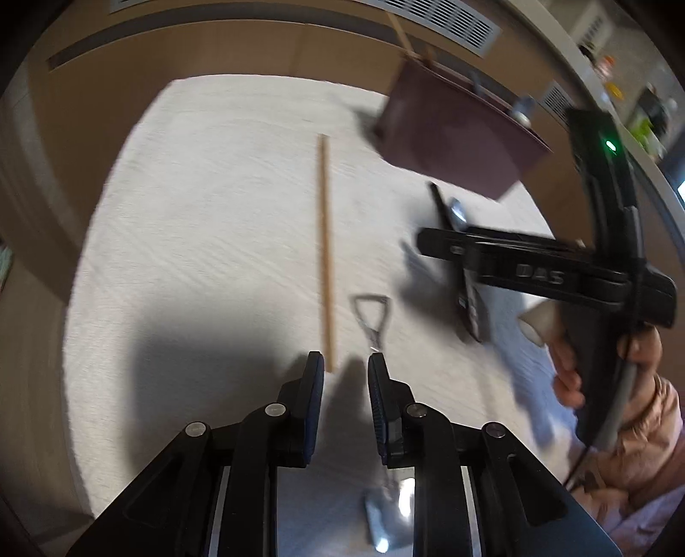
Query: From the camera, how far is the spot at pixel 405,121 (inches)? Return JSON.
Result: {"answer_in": 7.8}
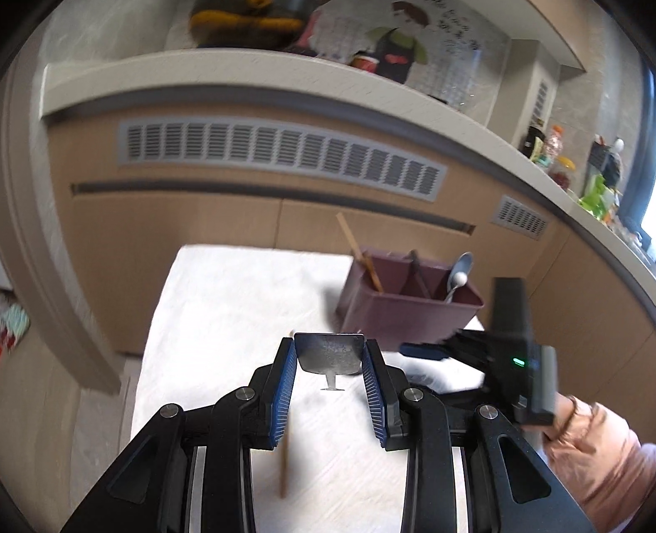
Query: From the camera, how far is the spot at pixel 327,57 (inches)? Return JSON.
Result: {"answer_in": 27.0}
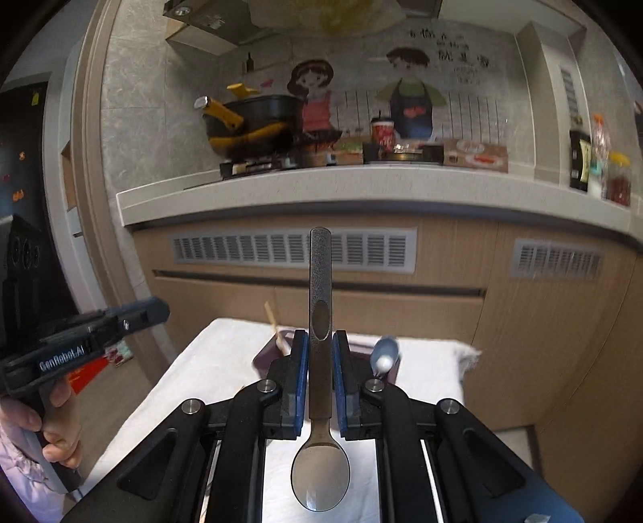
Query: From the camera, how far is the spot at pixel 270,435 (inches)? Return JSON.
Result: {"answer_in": 2.6}
